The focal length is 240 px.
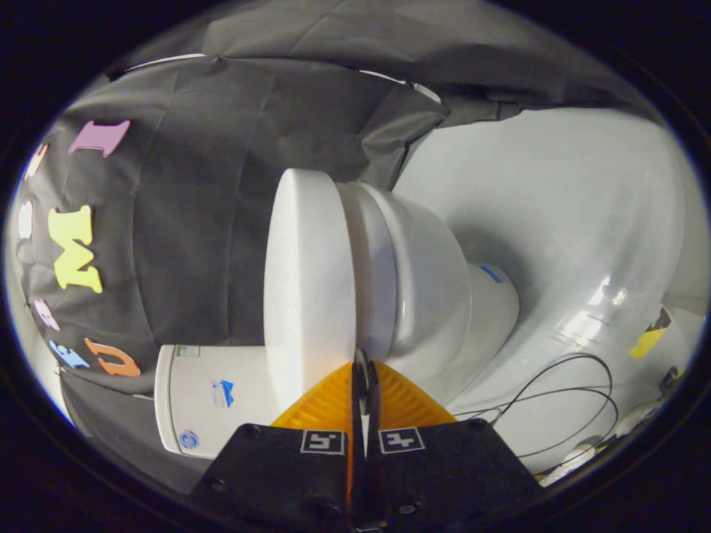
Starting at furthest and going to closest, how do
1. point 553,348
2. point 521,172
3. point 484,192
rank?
1. point 484,192
2. point 521,172
3. point 553,348

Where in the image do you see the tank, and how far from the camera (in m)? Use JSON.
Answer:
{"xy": [207, 403], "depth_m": 0.346}

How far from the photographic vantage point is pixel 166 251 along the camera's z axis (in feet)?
2.366

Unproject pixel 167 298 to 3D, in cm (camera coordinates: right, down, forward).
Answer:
(-82.1, 15.6, 78.6)

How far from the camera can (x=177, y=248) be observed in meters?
0.747

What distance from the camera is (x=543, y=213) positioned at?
355 millimetres

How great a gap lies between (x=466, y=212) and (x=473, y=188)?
3.12 inches

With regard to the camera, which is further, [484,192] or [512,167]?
[484,192]

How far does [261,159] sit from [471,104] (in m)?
0.784

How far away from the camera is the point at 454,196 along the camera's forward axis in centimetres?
62.1

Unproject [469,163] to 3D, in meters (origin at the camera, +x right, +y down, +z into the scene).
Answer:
(0.323, -0.340, 0.562)

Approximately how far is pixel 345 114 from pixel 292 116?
0.682ft

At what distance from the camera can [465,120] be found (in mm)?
558

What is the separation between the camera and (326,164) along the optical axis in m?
0.911

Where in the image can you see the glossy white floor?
(570,222)

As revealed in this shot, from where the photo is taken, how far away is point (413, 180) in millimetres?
838

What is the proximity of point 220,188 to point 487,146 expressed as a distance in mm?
913

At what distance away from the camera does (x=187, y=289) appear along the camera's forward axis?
2.726 feet

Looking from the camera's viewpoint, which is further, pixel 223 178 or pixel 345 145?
pixel 345 145
